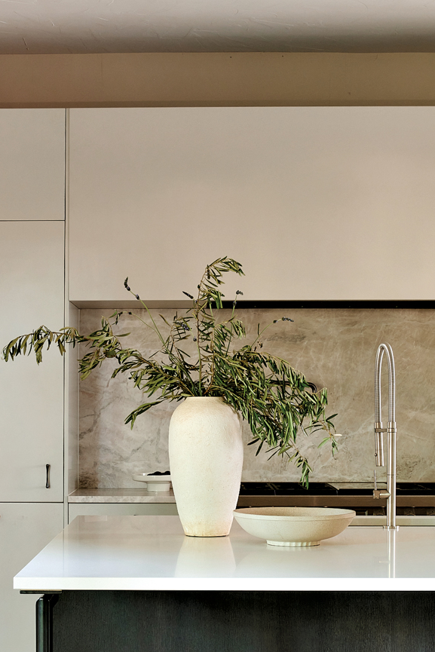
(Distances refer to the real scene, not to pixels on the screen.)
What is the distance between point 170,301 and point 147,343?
43cm

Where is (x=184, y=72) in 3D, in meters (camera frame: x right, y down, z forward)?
(-0.16, -1.22, 4.64)

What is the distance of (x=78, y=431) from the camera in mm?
4482

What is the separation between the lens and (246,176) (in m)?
4.20

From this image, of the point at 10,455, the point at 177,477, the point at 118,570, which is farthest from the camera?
the point at 10,455

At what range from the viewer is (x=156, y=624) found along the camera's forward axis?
2315 millimetres

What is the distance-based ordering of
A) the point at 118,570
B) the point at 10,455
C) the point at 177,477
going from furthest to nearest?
the point at 10,455
the point at 177,477
the point at 118,570

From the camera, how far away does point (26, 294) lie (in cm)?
417

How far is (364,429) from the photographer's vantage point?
4.51 meters

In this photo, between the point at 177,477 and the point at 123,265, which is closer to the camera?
the point at 177,477

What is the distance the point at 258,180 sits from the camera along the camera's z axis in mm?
4195

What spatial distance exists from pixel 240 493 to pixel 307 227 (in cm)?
123

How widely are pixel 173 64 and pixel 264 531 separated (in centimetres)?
294

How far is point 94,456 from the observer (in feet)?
14.9

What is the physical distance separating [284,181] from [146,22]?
937 millimetres

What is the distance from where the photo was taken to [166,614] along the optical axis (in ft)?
7.60

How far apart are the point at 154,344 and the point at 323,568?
9.12ft

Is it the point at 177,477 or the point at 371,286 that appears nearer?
the point at 177,477

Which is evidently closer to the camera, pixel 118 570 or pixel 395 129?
pixel 118 570

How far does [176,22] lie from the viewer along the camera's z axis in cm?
428

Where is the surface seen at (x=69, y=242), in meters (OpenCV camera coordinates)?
(-0.66, -0.37, 4.18)

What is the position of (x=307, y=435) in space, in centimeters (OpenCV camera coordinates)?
(44, 54, 448)

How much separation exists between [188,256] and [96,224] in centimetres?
43
